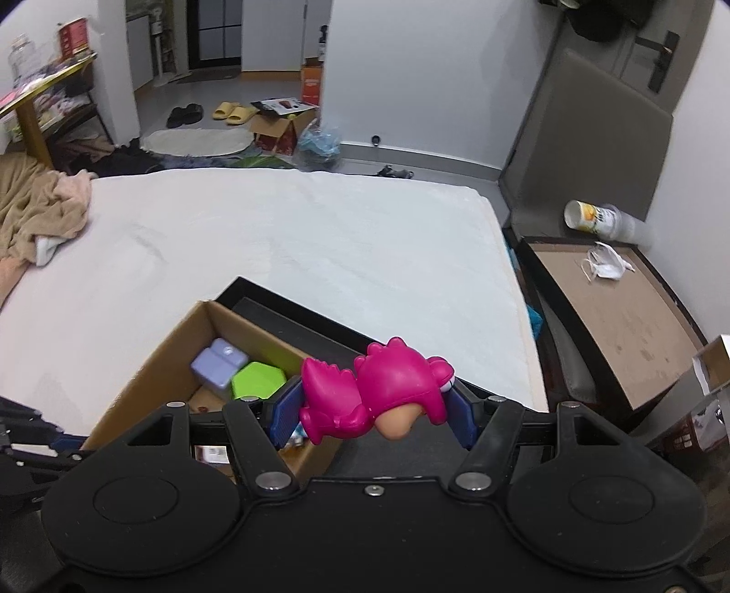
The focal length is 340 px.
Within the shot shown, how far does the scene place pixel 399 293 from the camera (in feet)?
1.449

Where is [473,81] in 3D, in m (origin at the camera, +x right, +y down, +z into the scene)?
(0.426, -0.946, 1.190)

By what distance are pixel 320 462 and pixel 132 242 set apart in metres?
0.456

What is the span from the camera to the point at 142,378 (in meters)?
0.231

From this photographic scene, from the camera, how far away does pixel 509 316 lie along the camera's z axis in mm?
439

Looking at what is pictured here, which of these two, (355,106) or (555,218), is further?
(355,106)

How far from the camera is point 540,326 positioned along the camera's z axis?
1.598ft

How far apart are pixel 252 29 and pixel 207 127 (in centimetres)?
102.7

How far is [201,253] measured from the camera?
0.442m

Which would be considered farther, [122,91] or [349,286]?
[122,91]

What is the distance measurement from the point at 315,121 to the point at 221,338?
50.28 inches

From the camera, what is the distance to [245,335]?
0.284 meters

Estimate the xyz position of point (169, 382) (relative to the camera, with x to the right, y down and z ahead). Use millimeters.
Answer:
(-188, 74, 266)

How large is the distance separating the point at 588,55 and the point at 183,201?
1339 mm

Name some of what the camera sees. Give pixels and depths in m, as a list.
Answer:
- pink dinosaur toy (379,388): 0.118 m
- low black-rimmed side table (630,310): 0.528 m
- face mask (605,267): 0.564 m
- tipped cup (589,217): 0.595 m

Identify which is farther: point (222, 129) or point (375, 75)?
point (222, 129)

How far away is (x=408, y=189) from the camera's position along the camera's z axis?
23.30 inches

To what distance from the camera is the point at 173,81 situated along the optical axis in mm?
2098
